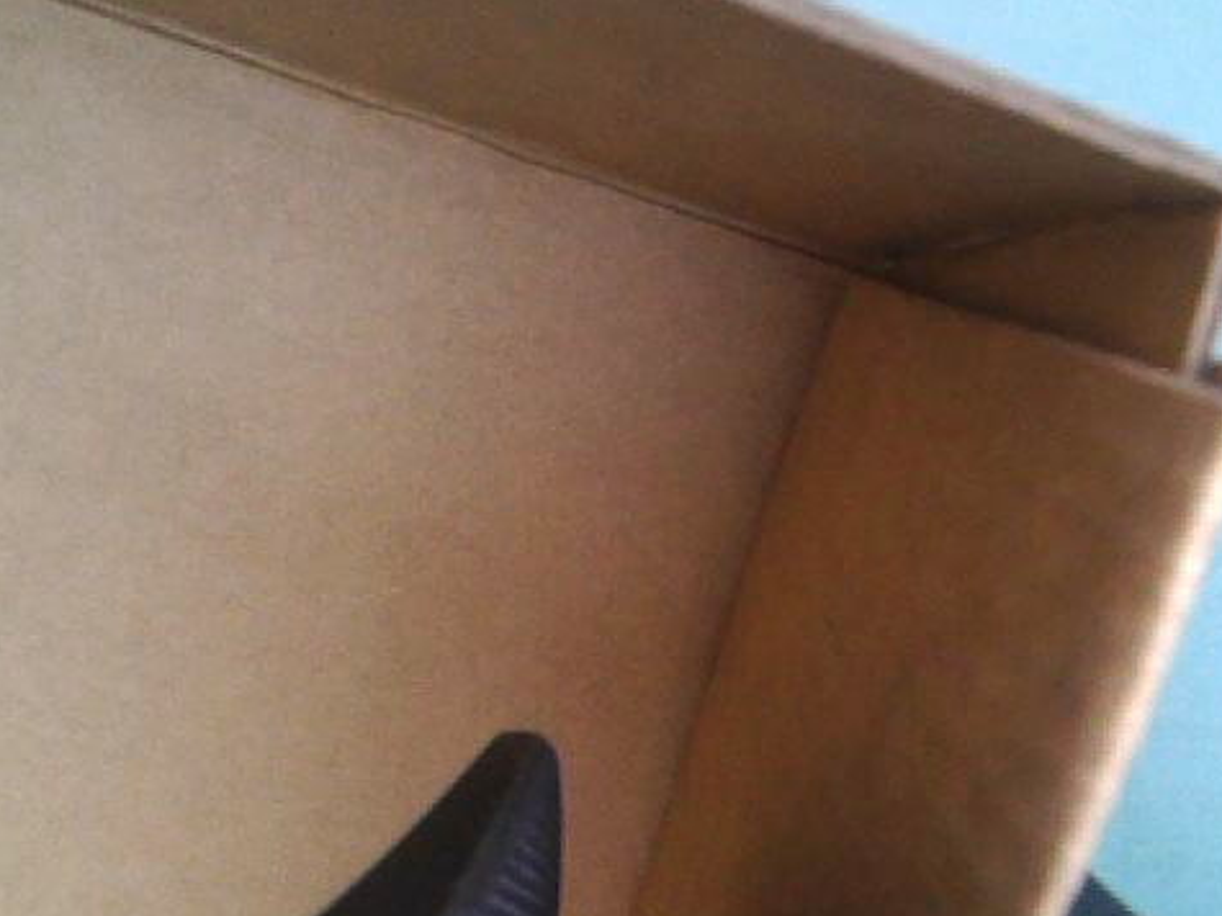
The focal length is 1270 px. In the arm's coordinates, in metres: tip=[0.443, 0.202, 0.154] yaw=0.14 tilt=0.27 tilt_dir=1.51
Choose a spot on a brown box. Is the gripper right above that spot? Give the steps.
Brown box: pixel (443, 340)
Where the gripper would land: (711, 721)
Error right in the image ≈ -0.037 m
Error up in the image ≈ 0.047 m
Image right, in the arm's axes = (cos(yaw), sin(yaw)) = (cos(0.14), sin(0.14)) = (0.990, 0.140)
Image up, in the arm's axes = (-sin(yaw), cos(yaw)) = (-0.140, 0.990)
Move = error right × image right + error up × image up = -0.037 × (0.990, 0.140) + 0.047 × (-0.140, 0.990) = (-0.043, 0.041) m
Target = tip + move = (0.443, 0.202) + (-0.043, 0.041) = (0.400, 0.243) m
Length of the move = √((-0.043)² + 0.041²) = 0.059 m
Lined up (within 0.02 m)? 0.059 ≥ 0.02, so no
